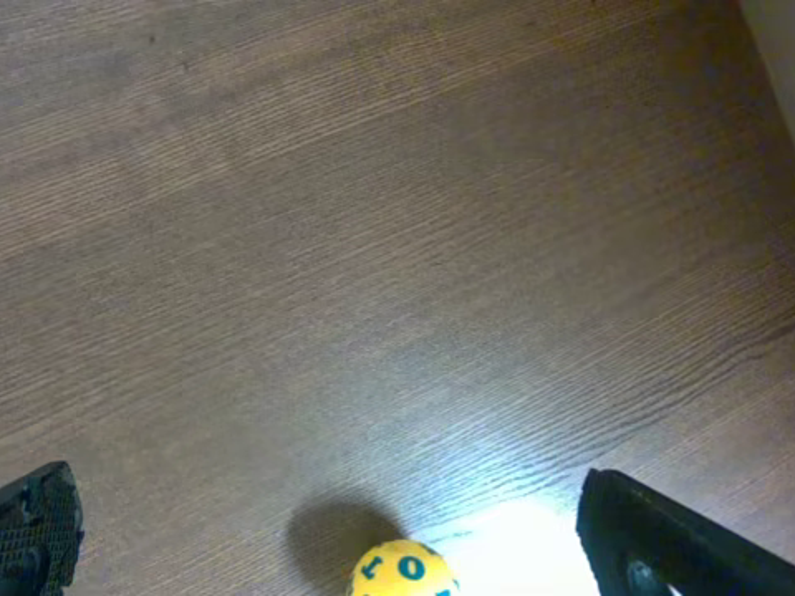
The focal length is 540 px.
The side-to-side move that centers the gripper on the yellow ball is 3.4 centimeters to the right.
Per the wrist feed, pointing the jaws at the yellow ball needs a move down.
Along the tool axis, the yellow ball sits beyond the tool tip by 12.6 centimeters.
